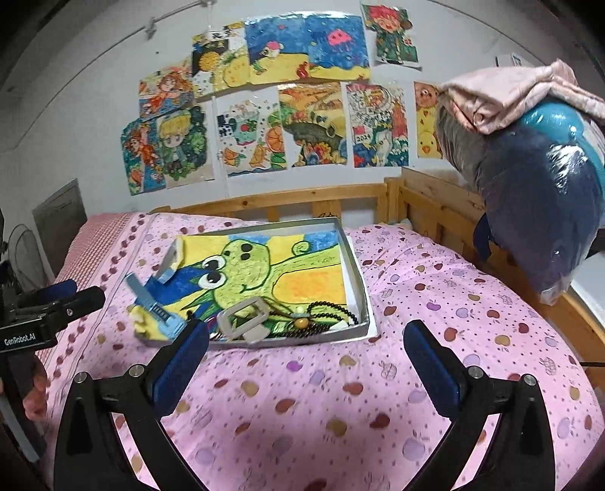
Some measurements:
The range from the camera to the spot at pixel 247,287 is 37.5 cm.
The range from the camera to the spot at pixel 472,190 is 48.0 cm.
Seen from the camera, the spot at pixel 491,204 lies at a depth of 29.8 cm.
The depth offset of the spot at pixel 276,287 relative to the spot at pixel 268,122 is -46.2 cm.
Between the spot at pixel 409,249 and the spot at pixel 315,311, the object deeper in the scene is the spot at pixel 409,249.
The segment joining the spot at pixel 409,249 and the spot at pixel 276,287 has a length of 26.3 cm.
